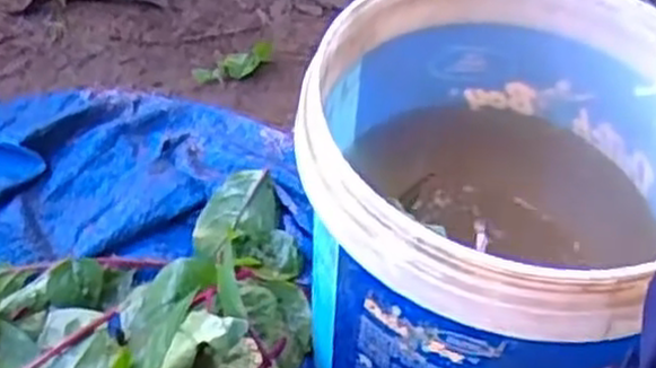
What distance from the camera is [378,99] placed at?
2.368ft

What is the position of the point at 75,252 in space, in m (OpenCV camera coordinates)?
(-0.242, 0.064, 0.814)

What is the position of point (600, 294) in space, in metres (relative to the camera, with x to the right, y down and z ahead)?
(0.149, 0.060, 0.476)

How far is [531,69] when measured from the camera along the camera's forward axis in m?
0.72

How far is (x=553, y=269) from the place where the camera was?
1.528 feet

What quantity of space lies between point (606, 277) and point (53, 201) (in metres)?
0.59

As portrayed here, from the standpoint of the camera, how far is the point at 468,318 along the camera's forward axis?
49.4cm

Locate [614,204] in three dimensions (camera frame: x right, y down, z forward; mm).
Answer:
(246, 17, 738)

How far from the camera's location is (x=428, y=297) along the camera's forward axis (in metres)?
0.50

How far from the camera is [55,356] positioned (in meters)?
0.65

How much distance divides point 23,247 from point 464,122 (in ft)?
1.41

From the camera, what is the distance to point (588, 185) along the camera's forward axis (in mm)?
733

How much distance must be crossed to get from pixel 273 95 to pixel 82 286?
1.032ft

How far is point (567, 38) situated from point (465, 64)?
85 mm

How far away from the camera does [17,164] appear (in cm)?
89.3

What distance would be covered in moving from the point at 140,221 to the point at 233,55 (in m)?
0.28

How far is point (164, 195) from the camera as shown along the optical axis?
0.85m
